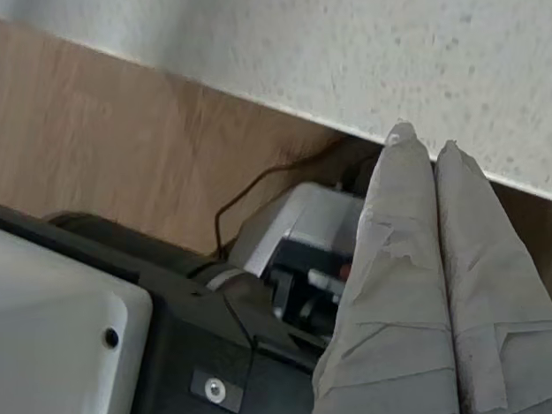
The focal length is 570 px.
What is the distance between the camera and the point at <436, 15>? 24.6 cm
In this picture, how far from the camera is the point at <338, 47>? 27.1 cm
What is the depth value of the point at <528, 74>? 22.7 cm
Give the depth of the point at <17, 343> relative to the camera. 26.2 cm
